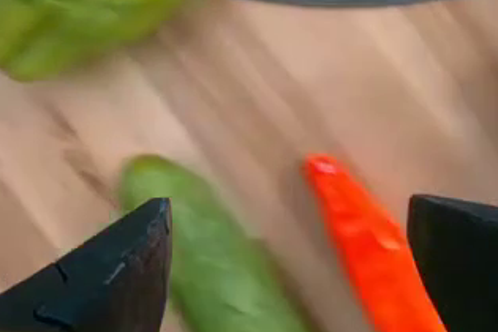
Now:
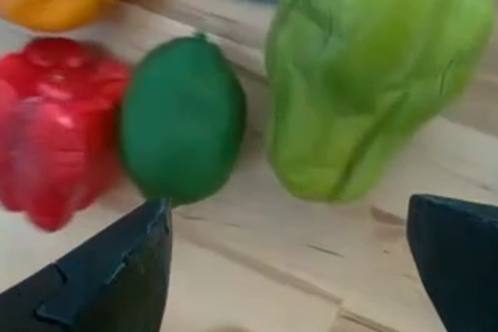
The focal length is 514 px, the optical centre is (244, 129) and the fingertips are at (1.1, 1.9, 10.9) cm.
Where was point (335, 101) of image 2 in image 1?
out of view
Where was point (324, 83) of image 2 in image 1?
out of view
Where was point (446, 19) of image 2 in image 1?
out of view
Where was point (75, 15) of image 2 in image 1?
out of view
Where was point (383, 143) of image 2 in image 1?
[54, 46]
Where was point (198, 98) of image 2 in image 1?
out of view
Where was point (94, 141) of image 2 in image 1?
out of view
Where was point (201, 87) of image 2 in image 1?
out of view
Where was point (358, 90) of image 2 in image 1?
out of view
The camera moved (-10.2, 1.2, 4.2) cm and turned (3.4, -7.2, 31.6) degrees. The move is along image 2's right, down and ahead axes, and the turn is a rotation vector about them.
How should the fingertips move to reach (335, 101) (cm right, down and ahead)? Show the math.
Match in image 1: out of view, so can't triangulate
Estimated depth ≈ 15.9 cm
Right of the camera = (x − centre x) × depth ÷ focal length = (335 − 244) × 15.9 ÷ 514 = 2.8 cm
Down from the camera = (y − centre y) × depth ÷ focal length = (101 − 129) × 15.9 ÷ 514 = -0.9 cm
From the fingertips = (right, down, depth) − fingertips = (2.8, -0.9, 15.9) − (1.1, 1.9, 10.9) = (1.7, -2.8, 5.0) cm
Between the fingers? no
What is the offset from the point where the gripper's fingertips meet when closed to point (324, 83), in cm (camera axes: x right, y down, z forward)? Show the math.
Match in image 1: out of view, so can't triangulate
Estimated depth ≈ 15.8 cm
Right of the camera = (x − centre x) × depth ÷ focal length = (324 − 244) × 15.8 ÷ 514 = 2.5 cm
Down from the camera = (y − centre y) × depth ÷ focal length = (83 − 129) × 15.8 ÷ 514 = -1.4 cm
From the fingertips = (right, down, depth) − fingertips = (2.5, -1.4, 15.8) − (1.1, 1.9, 10.9) = (1.4, -3.3, 4.9) cm
Between the fingers? no
